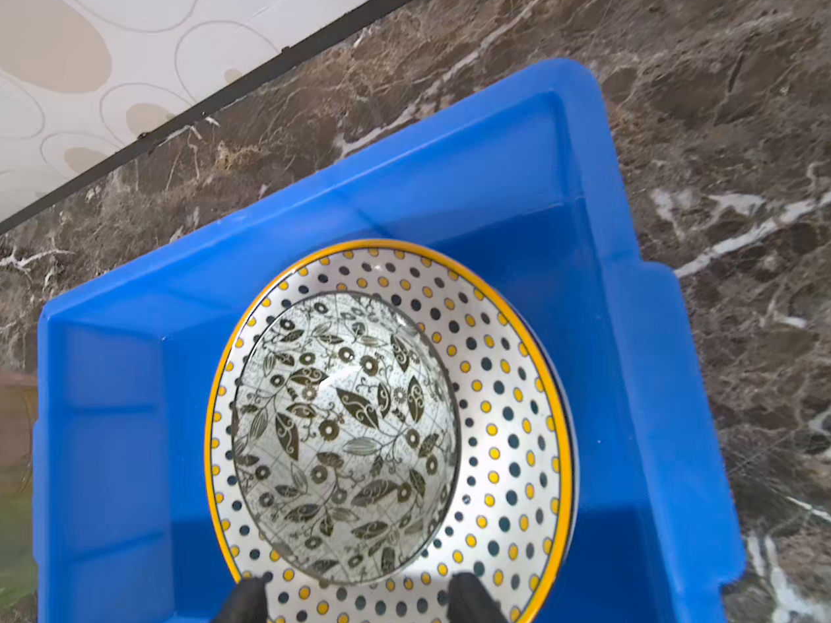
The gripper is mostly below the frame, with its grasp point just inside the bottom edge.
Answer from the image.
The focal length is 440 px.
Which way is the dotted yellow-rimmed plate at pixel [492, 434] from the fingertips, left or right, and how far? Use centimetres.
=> 6.7 to the right
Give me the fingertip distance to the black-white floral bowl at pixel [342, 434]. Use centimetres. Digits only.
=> 14.4
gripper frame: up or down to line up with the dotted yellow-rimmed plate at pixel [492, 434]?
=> down
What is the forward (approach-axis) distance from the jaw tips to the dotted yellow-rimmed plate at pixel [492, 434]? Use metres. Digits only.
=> 0.111
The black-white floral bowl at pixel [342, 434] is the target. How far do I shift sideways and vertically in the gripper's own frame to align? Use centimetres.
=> 0.7 to the left / 5.9 down
